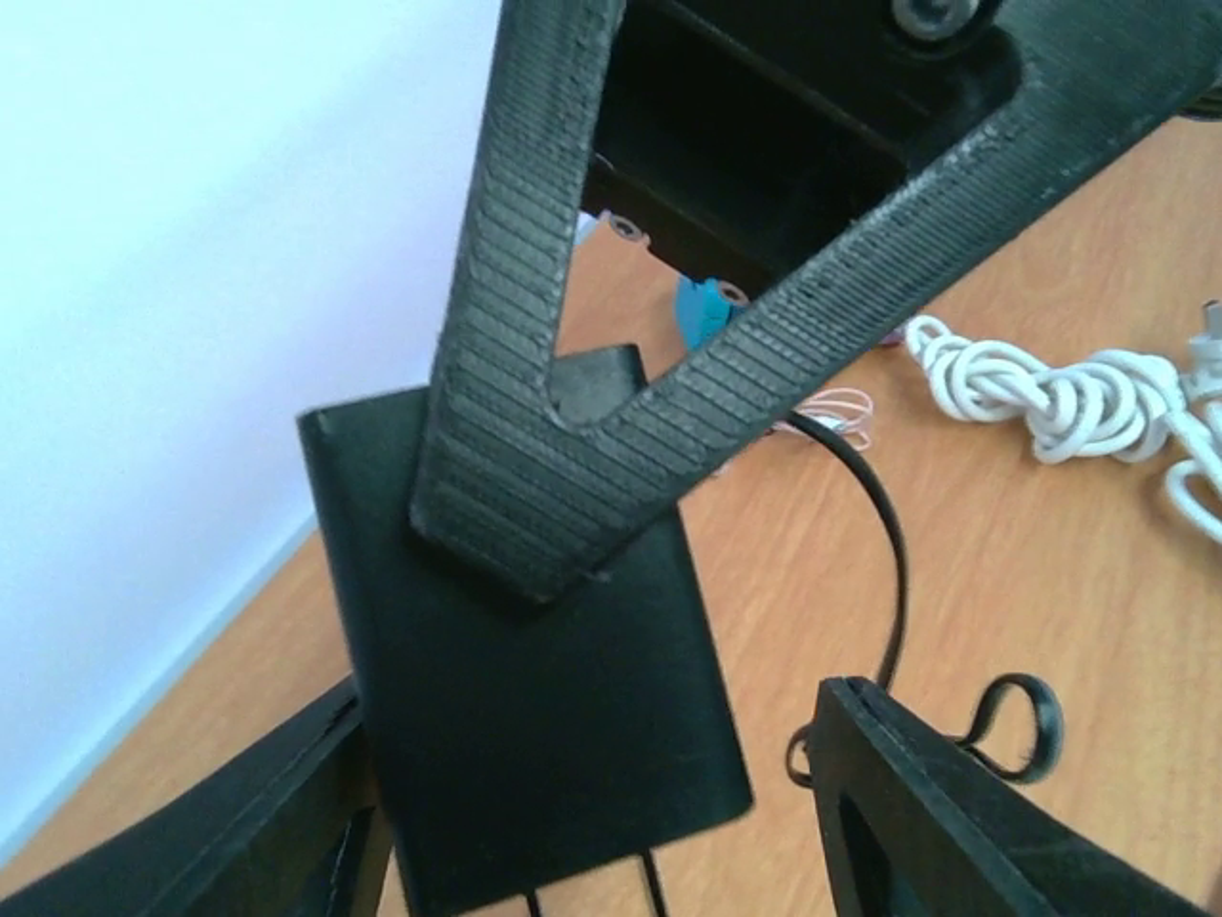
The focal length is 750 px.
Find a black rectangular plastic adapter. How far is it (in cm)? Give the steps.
Pixel: (547, 747)
Opposite edges: (355, 670), (696, 585)
Apparent size = sqrt((696 - 355)**2 + (670 - 585)**2) = 351 px
Actual size ~ 3.3 cm
Depth = focal length * actual size / apparent size = 750 * 3.3 / 351 = 7.1 cm
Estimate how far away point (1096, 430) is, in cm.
34.7
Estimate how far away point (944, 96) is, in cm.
7.1
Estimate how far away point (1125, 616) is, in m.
0.314
